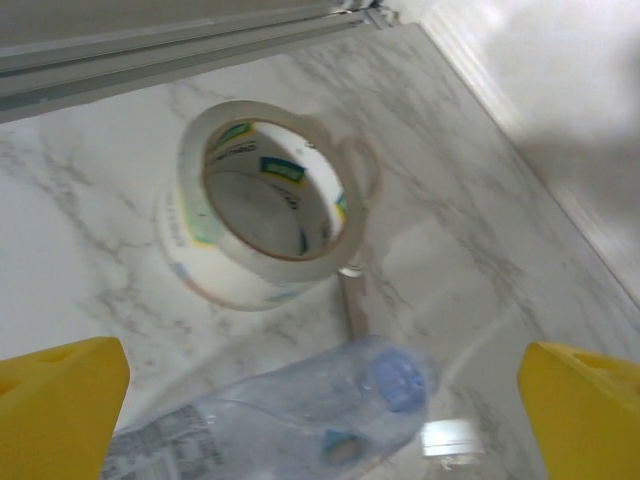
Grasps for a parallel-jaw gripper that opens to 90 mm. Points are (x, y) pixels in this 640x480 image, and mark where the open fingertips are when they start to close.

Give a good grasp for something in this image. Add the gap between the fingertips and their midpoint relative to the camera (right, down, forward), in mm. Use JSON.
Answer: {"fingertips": [[280, 247], [331, 292]], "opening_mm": 38, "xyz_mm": [-7, 18, 216]}

